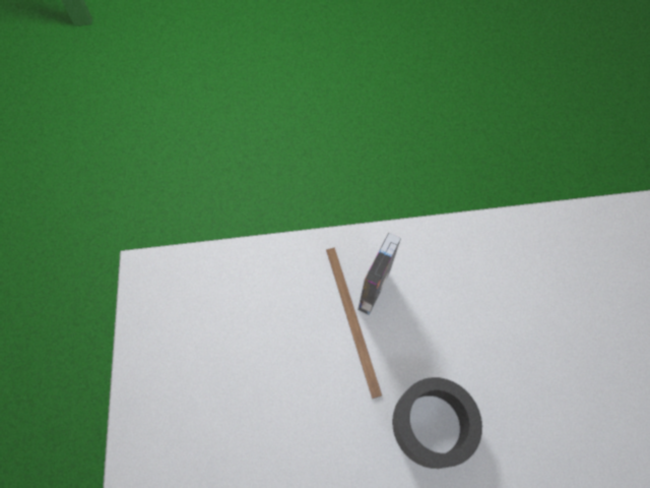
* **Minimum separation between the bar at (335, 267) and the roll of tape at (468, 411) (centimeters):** 2
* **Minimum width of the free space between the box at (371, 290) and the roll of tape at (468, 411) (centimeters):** 12
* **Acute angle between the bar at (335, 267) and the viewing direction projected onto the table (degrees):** 17
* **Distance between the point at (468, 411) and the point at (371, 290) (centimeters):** 20
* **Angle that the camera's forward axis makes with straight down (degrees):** 28
